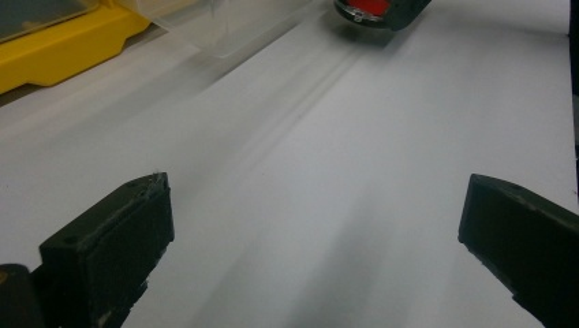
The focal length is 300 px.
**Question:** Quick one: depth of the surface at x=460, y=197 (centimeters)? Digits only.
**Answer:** 17.2

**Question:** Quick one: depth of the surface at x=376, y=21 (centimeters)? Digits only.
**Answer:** 22.5

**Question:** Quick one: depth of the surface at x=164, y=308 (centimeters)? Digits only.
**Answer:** 11.9

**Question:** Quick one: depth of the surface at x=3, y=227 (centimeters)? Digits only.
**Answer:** 12.9

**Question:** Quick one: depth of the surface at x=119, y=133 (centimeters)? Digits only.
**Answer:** 16.8

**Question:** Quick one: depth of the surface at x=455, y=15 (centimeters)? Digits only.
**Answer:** 32.1

